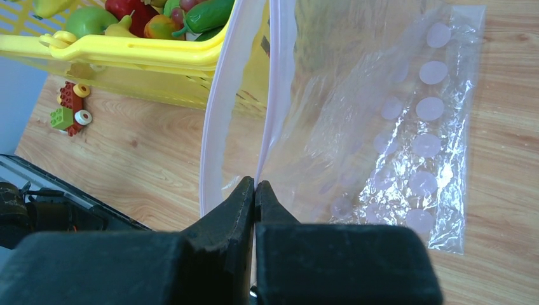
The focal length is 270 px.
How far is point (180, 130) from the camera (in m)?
0.44
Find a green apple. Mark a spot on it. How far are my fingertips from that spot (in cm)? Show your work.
Where the fingertips would meet: at (255, 184), depth ≈ 14.9 cm
Green apple: at (90, 19), depth ≈ 39.8 cm
Forward = object depth − fingertip depth = 39.8 − 14.9 = 24.9 cm
Right of the fingertips ≈ -25.4 cm
Down from the fingertips ≈ -21.2 cm
Distance = √(forward² + right² + down²) = √(24.9² + (-25.4)² + (-21.2)²) = 41.4 cm
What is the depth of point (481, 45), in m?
0.31
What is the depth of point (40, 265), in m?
0.03
